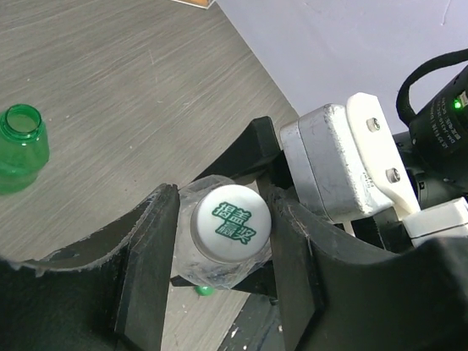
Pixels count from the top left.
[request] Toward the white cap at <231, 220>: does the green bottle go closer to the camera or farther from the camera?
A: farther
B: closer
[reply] B
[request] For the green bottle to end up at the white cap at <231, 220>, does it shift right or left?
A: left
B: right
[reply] B
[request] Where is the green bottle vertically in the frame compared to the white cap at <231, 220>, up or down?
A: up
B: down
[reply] A
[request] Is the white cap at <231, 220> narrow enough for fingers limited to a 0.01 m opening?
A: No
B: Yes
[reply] A
